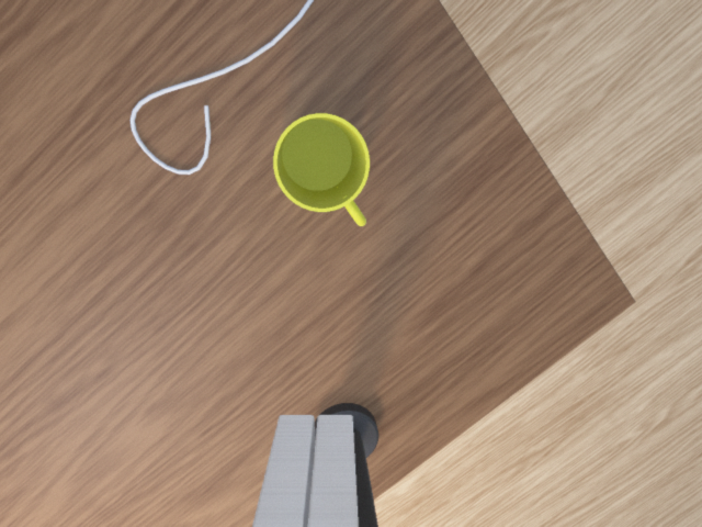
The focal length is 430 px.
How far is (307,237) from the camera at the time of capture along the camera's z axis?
50.2cm

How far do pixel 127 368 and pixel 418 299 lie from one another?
1.216ft

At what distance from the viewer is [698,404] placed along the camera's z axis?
1640mm

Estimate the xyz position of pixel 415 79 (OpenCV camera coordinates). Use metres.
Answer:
(0.069, -0.198, 0.461)

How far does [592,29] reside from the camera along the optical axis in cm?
117.5

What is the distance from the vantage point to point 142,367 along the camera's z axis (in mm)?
528

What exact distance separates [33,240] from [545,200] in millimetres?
590

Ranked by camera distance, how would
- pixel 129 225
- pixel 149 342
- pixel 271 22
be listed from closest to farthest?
1. pixel 271 22
2. pixel 129 225
3. pixel 149 342

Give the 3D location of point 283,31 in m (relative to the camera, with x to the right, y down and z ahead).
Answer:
(-0.068, -0.233, 0.429)

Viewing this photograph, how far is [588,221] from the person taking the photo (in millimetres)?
1351

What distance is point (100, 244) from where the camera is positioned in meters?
0.477

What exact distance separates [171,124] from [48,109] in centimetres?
11.8

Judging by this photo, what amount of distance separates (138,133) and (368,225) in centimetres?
26.5

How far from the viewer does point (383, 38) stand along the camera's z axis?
1.462 ft

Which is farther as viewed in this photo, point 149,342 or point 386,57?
point 149,342

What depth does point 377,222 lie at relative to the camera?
50.6 cm
